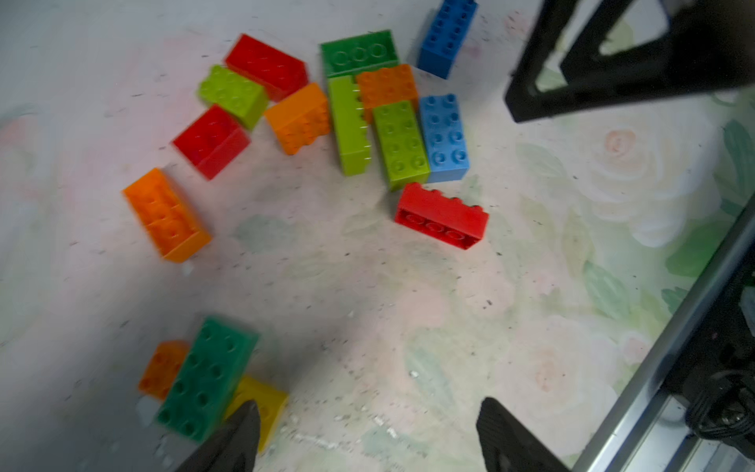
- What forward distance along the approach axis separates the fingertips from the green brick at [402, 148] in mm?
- 157 millimetres.
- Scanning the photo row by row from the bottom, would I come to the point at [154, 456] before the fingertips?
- Yes.
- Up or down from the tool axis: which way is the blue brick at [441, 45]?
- Up.
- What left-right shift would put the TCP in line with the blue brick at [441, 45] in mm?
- Right: 63 millimetres.
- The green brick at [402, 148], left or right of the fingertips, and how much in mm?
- Right: 26 millimetres.
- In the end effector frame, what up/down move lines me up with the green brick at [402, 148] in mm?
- Up: 62 millimetres.
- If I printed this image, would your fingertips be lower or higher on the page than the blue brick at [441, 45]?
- Lower.
